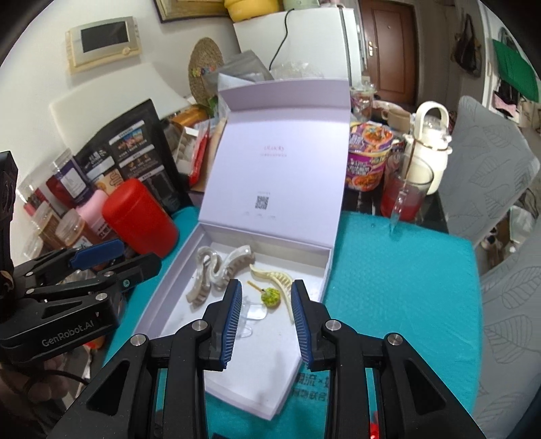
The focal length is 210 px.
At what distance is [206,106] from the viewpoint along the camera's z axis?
1.664 feet

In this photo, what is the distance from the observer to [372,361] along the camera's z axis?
0.190 ft

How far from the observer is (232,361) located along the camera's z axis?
240 mm

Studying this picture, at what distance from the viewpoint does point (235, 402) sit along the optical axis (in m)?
0.170

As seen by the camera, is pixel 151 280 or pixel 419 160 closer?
pixel 419 160

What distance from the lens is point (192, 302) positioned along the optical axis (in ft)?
0.946

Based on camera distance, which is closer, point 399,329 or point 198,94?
point 399,329

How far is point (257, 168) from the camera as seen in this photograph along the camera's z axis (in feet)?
1.021

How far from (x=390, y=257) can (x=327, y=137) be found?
0.674 ft

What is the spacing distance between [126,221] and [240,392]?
0.321 metres

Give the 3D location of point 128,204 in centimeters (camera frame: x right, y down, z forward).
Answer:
(-23.1, -4.4, 29.3)

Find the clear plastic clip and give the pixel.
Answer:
[250,315]

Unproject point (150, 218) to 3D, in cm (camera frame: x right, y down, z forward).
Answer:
(-21.0, -2.1, 33.6)

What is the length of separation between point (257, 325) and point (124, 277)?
20.6 cm

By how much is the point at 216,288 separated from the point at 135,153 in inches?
11.98

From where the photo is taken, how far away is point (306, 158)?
11.22 inches

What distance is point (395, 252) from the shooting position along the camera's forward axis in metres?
0.281

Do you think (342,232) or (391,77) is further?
(391,77)
